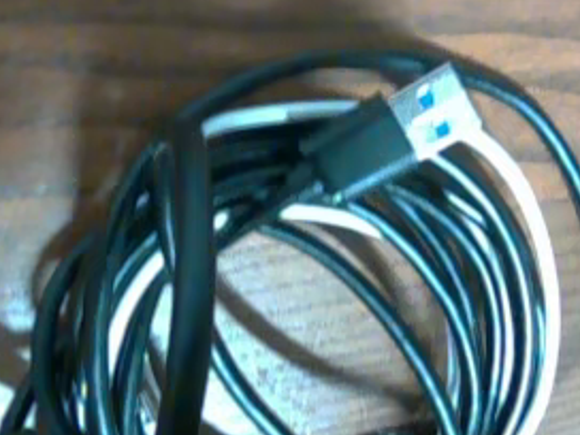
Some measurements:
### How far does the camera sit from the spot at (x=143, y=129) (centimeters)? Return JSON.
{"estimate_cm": 14.5}

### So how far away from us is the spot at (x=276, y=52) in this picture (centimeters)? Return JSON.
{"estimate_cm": 15.1}

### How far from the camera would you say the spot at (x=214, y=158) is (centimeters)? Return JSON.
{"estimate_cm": 13.1}

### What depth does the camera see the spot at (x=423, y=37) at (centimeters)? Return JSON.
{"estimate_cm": 16.2}

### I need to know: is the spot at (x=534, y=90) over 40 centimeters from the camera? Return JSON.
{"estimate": false}

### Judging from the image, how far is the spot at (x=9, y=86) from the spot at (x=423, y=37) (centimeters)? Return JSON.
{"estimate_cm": 9.1}

